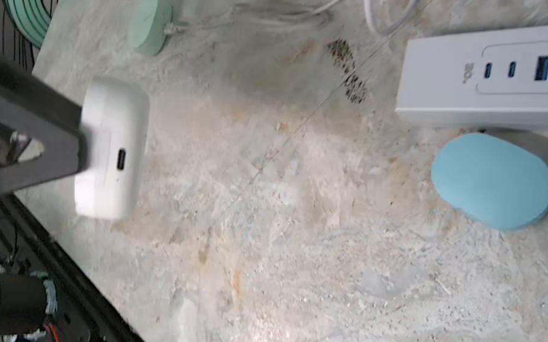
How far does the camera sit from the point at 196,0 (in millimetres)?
428

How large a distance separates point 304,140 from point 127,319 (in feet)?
0.77

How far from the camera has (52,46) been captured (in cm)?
57.8

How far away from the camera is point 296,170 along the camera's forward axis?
1.055 feet

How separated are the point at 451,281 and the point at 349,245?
2.57 inches

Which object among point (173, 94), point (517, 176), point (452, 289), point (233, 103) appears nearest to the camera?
point (517, 176)

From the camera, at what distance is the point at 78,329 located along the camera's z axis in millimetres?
394

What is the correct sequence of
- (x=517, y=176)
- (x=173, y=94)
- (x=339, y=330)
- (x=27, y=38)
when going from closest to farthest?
1. (x=517, y=176)
2. (x=339, y=330)
3. (x=173, y=94)
4. (x=27, y=38)

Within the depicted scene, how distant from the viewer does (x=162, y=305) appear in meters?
0.36

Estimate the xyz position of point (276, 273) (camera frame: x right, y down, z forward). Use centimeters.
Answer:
(0.1, 7.4, 30.8)

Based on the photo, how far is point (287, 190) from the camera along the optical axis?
32.0cm

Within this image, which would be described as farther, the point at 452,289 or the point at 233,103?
the point at 233,103

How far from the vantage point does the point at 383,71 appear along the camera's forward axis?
0.31 meters

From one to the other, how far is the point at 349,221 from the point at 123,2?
0.38 metres

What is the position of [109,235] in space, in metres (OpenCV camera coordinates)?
(-0.178, 0.065, 0.419)

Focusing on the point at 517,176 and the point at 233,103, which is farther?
the point at 233,103

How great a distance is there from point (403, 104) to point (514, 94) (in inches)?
2.17

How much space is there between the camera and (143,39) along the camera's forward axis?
42.9cm

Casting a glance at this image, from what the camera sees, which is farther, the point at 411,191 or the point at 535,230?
the point at 411,191

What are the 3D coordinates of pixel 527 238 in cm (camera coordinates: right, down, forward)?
(13.9, 3.6, 24.2)

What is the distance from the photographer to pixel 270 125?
1.128 ft

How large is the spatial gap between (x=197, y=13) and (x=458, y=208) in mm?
302
